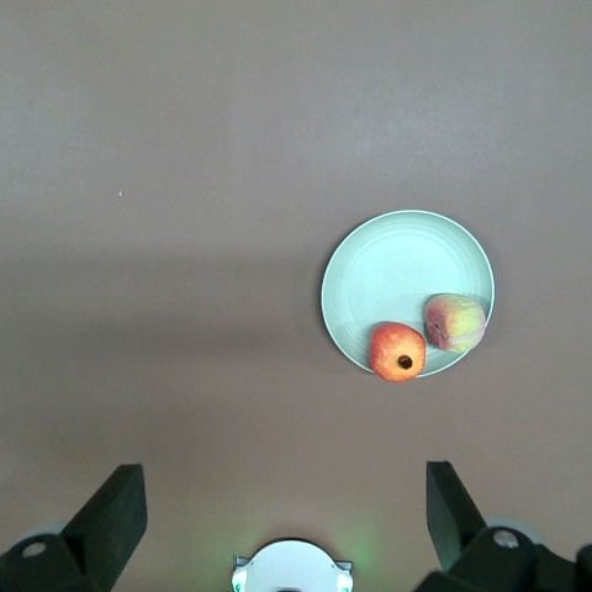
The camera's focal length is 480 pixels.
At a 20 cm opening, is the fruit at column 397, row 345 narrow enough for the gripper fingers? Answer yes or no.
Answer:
yes
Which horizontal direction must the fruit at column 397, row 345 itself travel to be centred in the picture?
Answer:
left
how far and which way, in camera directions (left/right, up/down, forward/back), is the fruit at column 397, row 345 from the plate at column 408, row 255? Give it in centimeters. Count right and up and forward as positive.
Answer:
(-2.1, -11.4, -3.7)
